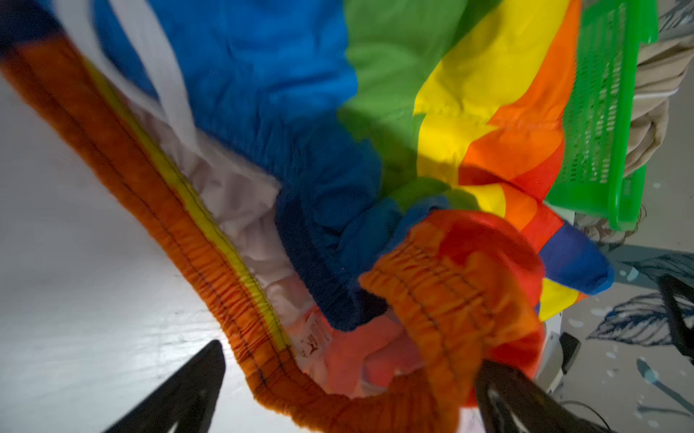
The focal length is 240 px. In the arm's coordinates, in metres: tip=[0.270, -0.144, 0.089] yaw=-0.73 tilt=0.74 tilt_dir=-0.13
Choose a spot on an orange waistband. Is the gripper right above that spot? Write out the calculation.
Orange waistband: pixel (232, 285)
Spot straight below the gripper: (271, 289)
Gap right in the image ≈ -0.023 m
Gap up in the image ≈ 0.008 m
Image right, in the arm's axes = (cos(yaw), sin(yaw)) = (cos(-0.73), sin(-0.73)) = (0.745, -0.667)
Image up, in the arm's axes = (-sin(yaw), cos(yaw)) = (0.667, 0.745)
Move = gap right × image right + gap up × image up = -0.023 × (0.745, -0.667) + 0.008 × (0.667, 0.745) = (-0.012, 0.021) m
Goal = tip + move = (0.270, -0.144) + (-0.012, 0.021) = (0.258, -0.123) m
Distance to move = √((-0.012)² + 0.021²) = 0.024 m
Lined up (within 0.02 m)? 0.024 ≥ 0.02, so no
